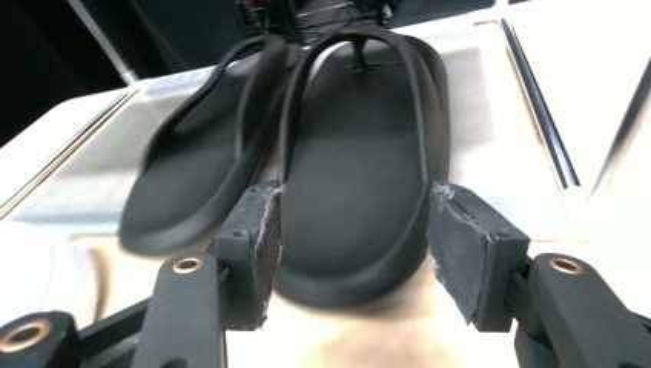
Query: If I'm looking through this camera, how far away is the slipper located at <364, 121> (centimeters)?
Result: 21.4 cm.
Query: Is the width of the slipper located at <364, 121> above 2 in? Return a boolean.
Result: True
